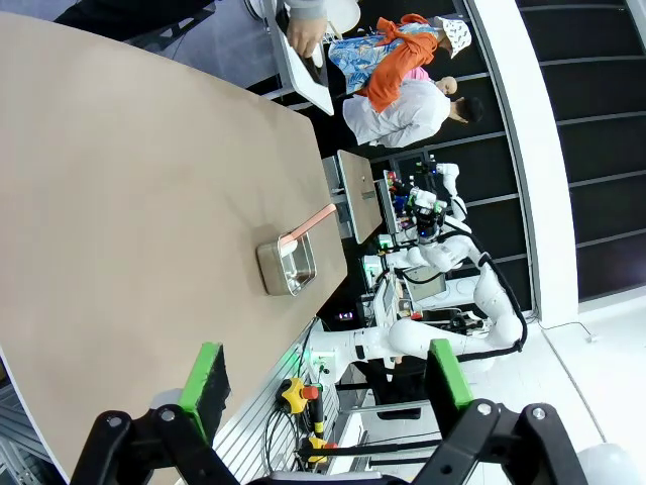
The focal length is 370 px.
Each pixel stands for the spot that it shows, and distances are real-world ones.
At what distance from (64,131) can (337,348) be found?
1040 millimetres

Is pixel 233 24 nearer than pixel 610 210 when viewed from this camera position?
Yes

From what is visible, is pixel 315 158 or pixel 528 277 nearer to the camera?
pixel 315 158

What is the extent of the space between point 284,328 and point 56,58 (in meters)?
0.65

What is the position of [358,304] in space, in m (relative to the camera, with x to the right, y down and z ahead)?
(0.284, 0.427, 2.749)

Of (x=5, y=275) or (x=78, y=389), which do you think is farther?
(x=78, y=389)

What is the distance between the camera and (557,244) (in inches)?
161.06

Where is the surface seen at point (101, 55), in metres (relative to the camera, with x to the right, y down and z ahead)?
(-0.301, -0.264, 0.388)

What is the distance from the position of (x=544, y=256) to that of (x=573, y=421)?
2283 mm

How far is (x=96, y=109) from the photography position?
380 mm

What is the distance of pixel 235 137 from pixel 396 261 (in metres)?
1.75

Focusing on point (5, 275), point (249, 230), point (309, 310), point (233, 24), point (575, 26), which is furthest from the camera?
point (575, 26)

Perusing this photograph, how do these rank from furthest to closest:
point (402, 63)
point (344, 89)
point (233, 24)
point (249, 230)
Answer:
point (233, 24)
point (344, 89)
point (402, 63)
point (249, 230)

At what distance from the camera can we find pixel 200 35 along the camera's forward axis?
2186mm

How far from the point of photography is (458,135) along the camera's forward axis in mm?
4390

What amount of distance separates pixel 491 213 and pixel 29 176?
4935 mm

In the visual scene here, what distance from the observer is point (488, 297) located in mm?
1124

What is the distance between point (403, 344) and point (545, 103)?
4308 mm

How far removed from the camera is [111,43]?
405 mm

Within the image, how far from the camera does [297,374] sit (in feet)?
3.63

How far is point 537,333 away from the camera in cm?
418.2

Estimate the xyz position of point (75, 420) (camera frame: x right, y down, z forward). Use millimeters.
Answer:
(-248, 174, 281)

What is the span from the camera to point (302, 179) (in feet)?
3.51
